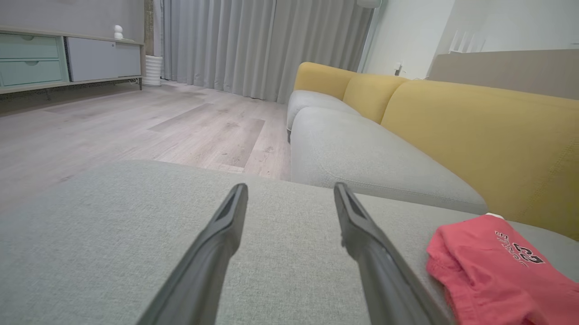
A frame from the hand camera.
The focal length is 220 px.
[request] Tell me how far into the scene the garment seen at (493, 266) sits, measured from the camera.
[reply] 21.3 cm
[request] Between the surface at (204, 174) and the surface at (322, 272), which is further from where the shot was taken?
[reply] The surface at (204, 174)
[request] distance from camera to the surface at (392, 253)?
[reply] 6.8 cm
